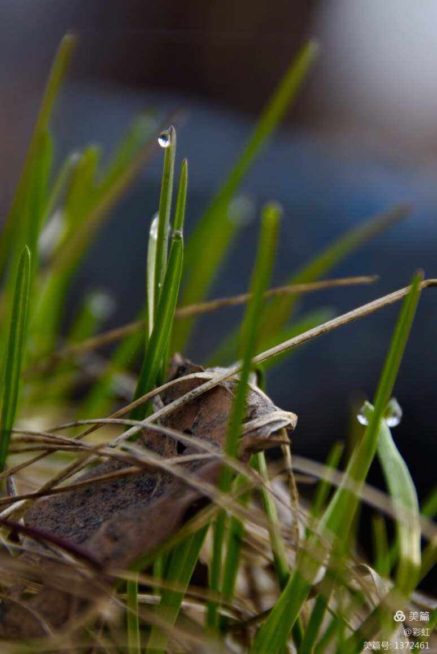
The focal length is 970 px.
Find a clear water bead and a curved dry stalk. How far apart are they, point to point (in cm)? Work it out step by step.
Clear water bead: at (388, 414), depth: about 9.7 cm
Curved dry stalk: at (196, 311), depth: about 11.3 cm
Offset in the image plane: about 2.2 cm
Depth offset = 11.3 - 9.7 = 1.6 cm
Distance = sqrt(offset in the image plane^2 + depth offset^2) = sqrt(2.2^2 + 1.6^2) = 2.7 cm
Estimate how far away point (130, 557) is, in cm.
7.3
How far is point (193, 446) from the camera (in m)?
0.079
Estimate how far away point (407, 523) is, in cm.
8.2
